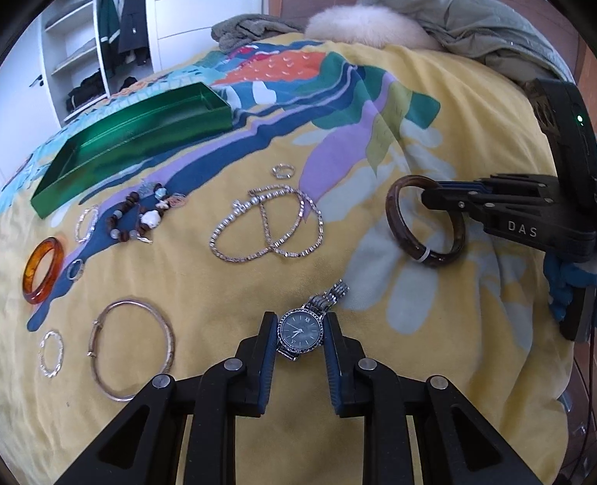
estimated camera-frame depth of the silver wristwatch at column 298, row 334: 10 cm.
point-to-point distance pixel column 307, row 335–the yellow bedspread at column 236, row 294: 5 cm.
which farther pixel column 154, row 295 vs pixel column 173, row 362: Pixel column 154, row 295.
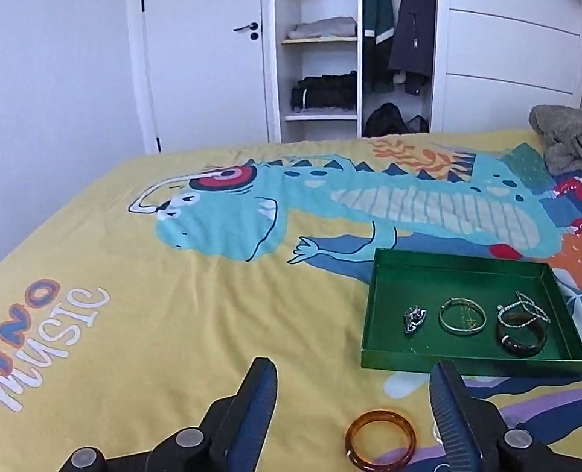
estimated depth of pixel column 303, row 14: 186 cm.
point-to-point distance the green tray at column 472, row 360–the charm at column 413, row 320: 11 cm.
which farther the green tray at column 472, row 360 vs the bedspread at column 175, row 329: The bedspread.
